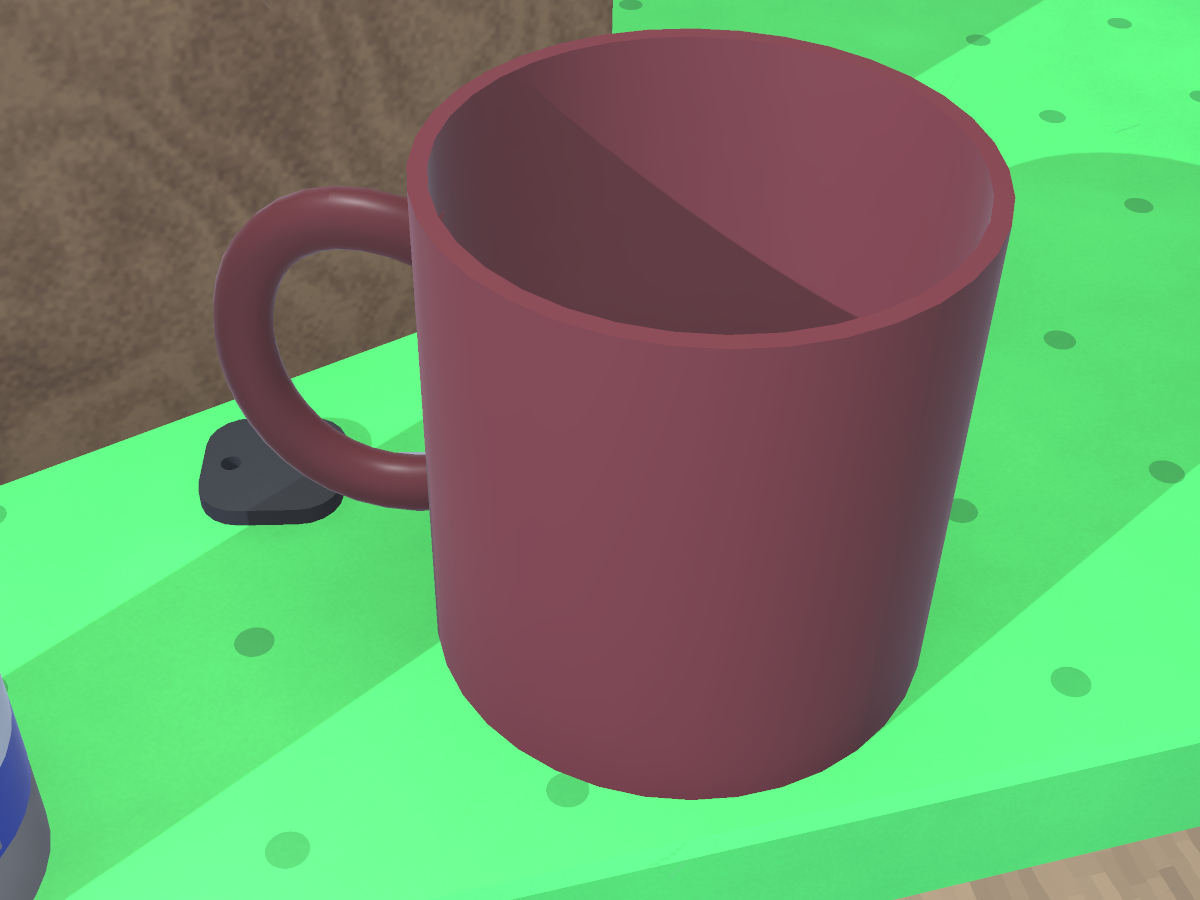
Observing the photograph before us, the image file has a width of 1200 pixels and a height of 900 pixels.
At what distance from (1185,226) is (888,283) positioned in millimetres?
152

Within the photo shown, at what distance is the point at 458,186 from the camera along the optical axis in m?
0.26

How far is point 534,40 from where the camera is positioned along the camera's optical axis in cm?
33.2

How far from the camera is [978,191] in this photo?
0.24 meters

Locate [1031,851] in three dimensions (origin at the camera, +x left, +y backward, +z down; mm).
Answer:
(-75, -285, 70)

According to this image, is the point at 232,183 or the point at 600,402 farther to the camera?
the point at 232,183

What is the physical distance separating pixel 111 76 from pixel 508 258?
76 millimetres

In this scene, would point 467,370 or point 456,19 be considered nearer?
point 467,370

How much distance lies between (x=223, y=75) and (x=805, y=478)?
14.1cm

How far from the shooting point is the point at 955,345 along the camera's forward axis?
223 millimetres

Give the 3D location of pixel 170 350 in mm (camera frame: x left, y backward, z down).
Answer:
(85, -324, -20)

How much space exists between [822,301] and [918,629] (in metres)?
0.06

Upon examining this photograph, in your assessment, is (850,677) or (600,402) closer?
(600,402)

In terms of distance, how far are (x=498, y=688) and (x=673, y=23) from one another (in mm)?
266

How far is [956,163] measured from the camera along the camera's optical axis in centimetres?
25.1

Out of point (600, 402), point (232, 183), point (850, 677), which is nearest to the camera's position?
point (600, 402)

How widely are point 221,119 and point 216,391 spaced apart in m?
0.06

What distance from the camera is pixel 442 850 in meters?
0.26

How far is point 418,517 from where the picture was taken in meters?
0.31

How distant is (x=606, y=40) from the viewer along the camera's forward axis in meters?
0.27

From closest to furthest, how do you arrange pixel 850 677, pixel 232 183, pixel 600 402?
pixel 600 402, pixel 850 677, pixel 232 183

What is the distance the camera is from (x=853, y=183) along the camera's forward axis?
27.5 cm

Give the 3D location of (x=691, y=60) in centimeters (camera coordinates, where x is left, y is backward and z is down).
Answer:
(-1.5, -27.2, -6.5)
